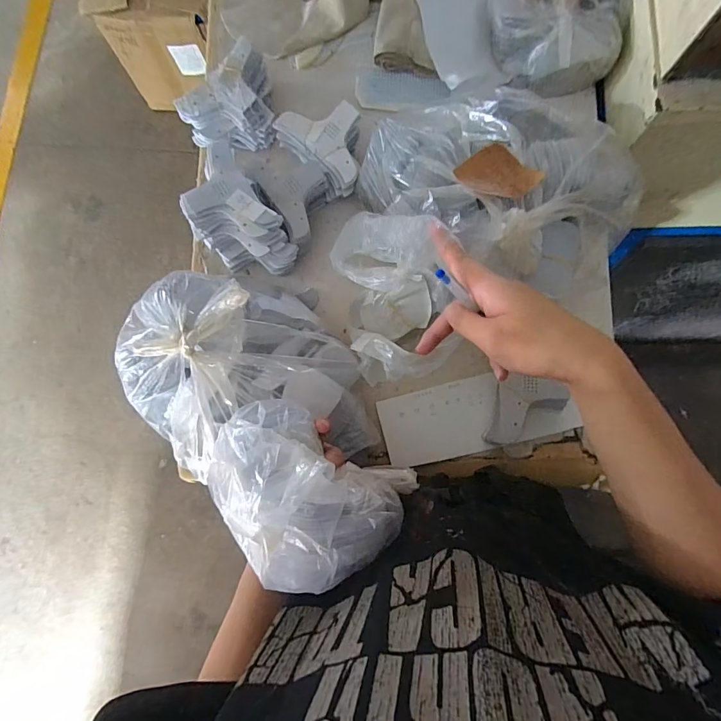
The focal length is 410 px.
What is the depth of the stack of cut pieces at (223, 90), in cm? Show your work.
Opposite edges: (241, 38), (241, 148)
Physical size ≈ 16.2 cm
Size in pixels = 148 − 38 = 110 px
Distance from the camera = focal length × physical size / size in pixels = 410 × 16.2 / 110 = 60.4 cm
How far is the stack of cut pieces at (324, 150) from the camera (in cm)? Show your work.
Opposite edges: (343, 100), (342, 197)
Physical size ≈ 14.0 cm
Size in pixels = √((343 − 342)² + (197 − 100)²) = 97 px
Distance from the camera = focal length × physical size / size in pixels = 410 × 14.0 / 97 = 59.2 cm
